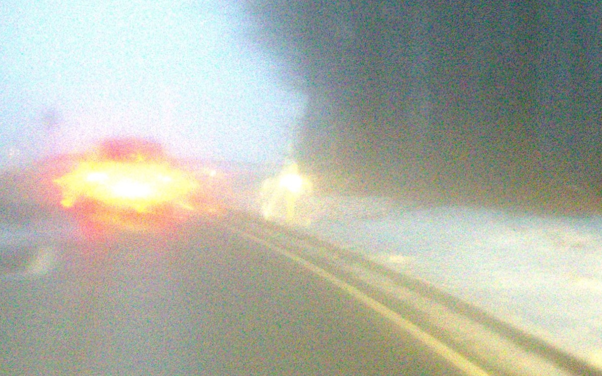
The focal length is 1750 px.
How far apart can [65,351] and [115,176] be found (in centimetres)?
1818

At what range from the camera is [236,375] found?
428 inches

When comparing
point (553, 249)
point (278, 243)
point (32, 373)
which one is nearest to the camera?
point (32, 373)

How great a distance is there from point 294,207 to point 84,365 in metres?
16.7

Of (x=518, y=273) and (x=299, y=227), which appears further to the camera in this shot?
(x=299, y=227)

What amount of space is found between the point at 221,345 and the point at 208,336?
0.22 m

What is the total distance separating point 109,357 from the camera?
11.4 metres

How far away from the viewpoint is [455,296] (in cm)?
1652

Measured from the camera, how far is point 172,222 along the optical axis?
29.8 metres

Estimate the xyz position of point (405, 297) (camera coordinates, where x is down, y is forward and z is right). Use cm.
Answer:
(107, 1721, 103)

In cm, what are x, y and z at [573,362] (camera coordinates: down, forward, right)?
(115, 1161, 180)

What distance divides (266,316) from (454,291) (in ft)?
9.01

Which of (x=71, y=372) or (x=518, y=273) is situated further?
(x=518, y=273)

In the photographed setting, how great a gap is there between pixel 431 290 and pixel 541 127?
2682 centimetres

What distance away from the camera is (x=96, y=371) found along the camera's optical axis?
11.1 meters

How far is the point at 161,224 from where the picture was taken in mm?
29955

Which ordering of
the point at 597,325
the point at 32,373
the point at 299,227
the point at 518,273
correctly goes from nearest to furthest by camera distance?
the point at 32,373 → the point at 597,325 → the point at 518,273 → the point at 299,227

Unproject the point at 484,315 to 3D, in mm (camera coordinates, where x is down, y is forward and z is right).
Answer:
(1054, 14576, 1521)

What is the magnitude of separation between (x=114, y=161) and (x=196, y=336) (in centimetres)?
1759

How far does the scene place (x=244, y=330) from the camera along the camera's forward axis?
43.8ft

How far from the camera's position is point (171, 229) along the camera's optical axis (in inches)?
1180

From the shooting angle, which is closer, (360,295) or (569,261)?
(360,295)

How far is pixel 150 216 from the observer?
29.9m
